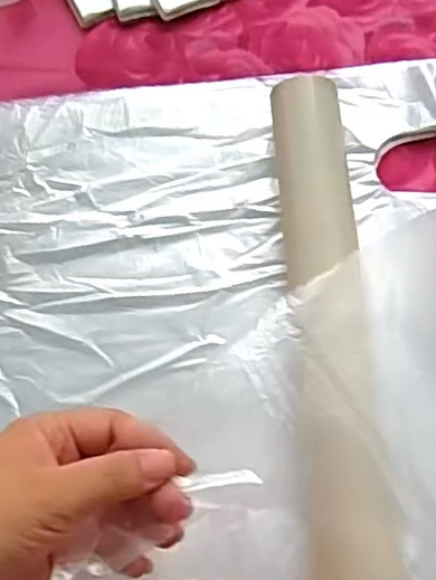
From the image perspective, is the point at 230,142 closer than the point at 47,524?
No

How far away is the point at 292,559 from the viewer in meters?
0.362

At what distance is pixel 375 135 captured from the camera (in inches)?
16.47

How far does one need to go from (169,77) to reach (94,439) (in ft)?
0.781

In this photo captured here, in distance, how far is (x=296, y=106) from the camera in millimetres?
397

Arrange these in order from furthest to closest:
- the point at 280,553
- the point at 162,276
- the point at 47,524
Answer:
the point at 162,276 → the point at 280,553 → the point at 47,524

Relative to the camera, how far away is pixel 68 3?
45.6 centimetres

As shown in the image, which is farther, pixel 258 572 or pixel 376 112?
pixel 376 112

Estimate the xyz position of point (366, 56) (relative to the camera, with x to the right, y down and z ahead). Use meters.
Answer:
(0.093, -0.146, 0.441)

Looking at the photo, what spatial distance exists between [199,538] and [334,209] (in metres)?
0.180

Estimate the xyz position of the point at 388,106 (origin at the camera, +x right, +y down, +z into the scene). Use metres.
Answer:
(0.102, -0.109, 0.421)

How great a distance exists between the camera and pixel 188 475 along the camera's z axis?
30.6cm

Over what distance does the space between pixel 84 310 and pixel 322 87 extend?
18.3 centimetres

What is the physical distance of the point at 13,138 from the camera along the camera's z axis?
431mm

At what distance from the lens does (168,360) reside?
38.9 cm

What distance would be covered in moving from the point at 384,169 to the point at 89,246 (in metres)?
0.177

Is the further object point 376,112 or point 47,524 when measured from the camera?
point 376,112

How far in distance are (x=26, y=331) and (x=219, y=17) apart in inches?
9.05

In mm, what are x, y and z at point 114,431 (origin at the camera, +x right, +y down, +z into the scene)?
(-44, 60, 312)

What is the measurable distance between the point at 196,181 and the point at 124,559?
211 mm

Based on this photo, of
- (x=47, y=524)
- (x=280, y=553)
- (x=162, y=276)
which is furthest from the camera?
(x=162, y=276)

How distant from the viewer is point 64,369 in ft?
1.291

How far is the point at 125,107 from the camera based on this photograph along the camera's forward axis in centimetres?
43.5
